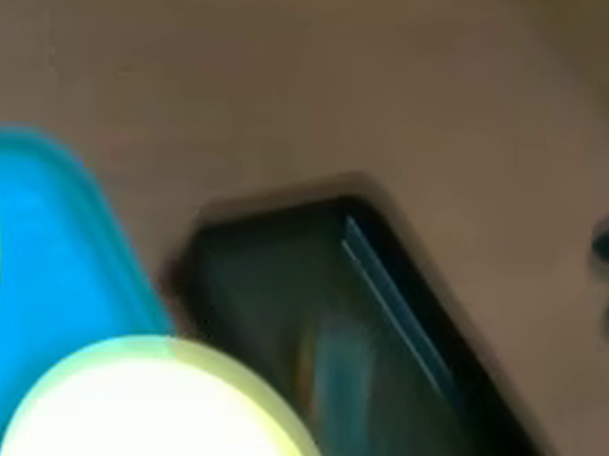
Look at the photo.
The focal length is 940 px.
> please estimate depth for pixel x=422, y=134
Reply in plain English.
The range from the camera to pixel x=422, y=134 is 83.8 cm.
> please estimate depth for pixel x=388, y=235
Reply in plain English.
The range from the camera to pixel x=388, y=235 is 68.0 cm.
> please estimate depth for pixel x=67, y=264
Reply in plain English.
The range from the camera to pixel x=67, y=264 is 52.4 cm.
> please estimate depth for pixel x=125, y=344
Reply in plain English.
The range from the camera to pixel x=125, y=344 is 49.0 cm.
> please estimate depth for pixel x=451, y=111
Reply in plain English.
The range from the camera to pixel x=451, y=111 is 89.1 cm.
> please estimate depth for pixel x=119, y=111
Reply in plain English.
The range from the camera to pixel x=119, y=111 is 62.6 cm.
